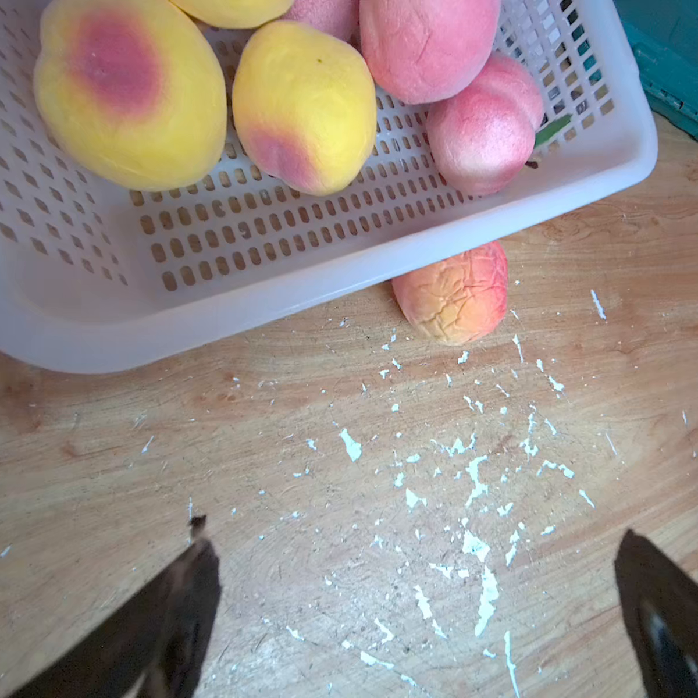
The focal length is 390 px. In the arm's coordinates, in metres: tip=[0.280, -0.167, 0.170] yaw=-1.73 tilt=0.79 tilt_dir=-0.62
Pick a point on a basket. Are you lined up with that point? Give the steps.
Basket: at (97, 277)
Where the gripper would land if lowered straight down: (297, 485)
Gap right in the image ≈ -0.097 m
Gap up in the image ≈ 0.089 m
Image right, in the arm's axes = (cos(yaw), sin(yaw)) = (cos(-1.73), sin(-1.73)) = (-0.159, -0.987)
Image up, in the arm's axes = (-sin(yaw), cos(yaw)) = (0.987, -0.159)
Move = gap right × image right + gap up × image up = -0.097 × (-0.159, -0.987) + 0.089 × (0.987, -0.159) = (0.103, 0.082) m
Target = tip + move = (0.280, -0.167) + (0.103, 0.082) = (0.383, -0.085) m
Distance to move = √(0.103² + 0.082²) = 0.132 m
Lined up (within 0.02 m)? 0.132 ≥ 0.02, so no
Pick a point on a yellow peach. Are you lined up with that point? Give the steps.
Yellow peach: at (128, 74)
Where the gripper would land if lowered straight down: (297, 485)
Gap right in the image ≈ -0.091 m
Gap up in the image ≈ 0.162 m
Image right, in the arm's axes = (cos(yaw), sin(yaw)) = (cos(-1.73), sin(-1.73)) = (-0.159, -0.987)
Image up, in the arm's axes = (-sin(yaw), cos(yaw)) = (0.987, -0.159)
Move = gap right × image right + gap up × image up = -0.091 × (-0.159, -0.987) + 0.162 × (0.987, -0.159) = (0.174, 0.064) m
Target = tip + move = (0.280, -0.167) + (0.174, 0.064) = (0.454, -0.103) m
Distance to move = √(0.174² + 0.064²) = 0.185 m
Lined up (within 0.02 m)? 0.185 ≥ 0.02, so no
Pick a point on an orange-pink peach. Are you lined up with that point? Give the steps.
Orange-pink peach: at (481, 127)
Where the gripper would land if lowered straight down: (297, 485)
Gap right in the image ≈ 0.088 m
Gap up in the image ≈ 0.202 m
Image right, in the arm's axes = (cos(yaw), sin(yaw)) = (cos(-1.73), sin(-1.73)) = (-0.159, -0.987)
Image up, in the arm's axes = (-sin(yaw), cos(yaw)) = (0.987, -0.159)
Move = gap right × image right + gap up × image up = 0.088 × (-0.159, -0.987) + 0.202 × (0.987, -0.159) = (0.185, -0.119) m
Target = tip + move = (0.280, -0.167) + (0.185, -0.119) = (0.465, -0.286) m
Distance to move = √(0.185² + (-0.119)²) = 0.220 m
Lined up (within 0.02 m)? 0.220 ≥ 0.02, so no
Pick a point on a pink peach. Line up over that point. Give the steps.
Pink peach: at (453, 294)
Where the gripper would land if lowered straight down: (297, 485)
Gap right in the image ≈ 0.072 m
Gap up in the image ≈ 0.101 m
Image right, in the arm's axes = (cos(yaw), sin(yaw)) = (cos(-1.73), sin(-1.73)) = (-0.159, -0.987)
Image up, in the arm's axes = (-sin(yaw), cos(yaw)) = (0.987, -0.159)
Move = gap right × image right + gap up × image up = 0.072 × (-0.159, -0.987) + 0.101 × (0.987, -0.159) = (0.088, -0.087) m
Target = tip + move = (0.280, -0.167) + (0.088, -0.087) = (0.368, -0.254) m
Distance to move = √(0.088² + (-0.087)²) = 0.124 m
Lined up before the move (within 0.02 m)? 0.124 ≥ 0.02, so no
